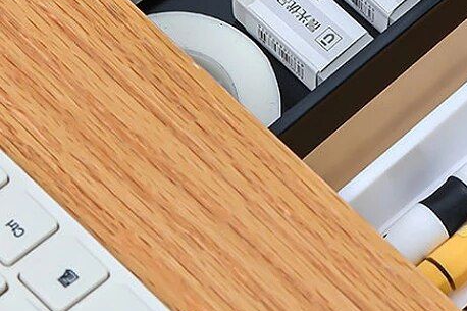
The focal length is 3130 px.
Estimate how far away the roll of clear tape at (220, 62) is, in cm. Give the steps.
Edges: (153, 13), (274, 123)
Physical span ≈ 5.2 cm
Span in pixels = √((274 - 153)² + (123 - 13)²) = 164 px
Distance = focal length · physical span / span in pixels = 3130 · 5.2 / 164 = 99.2 cm
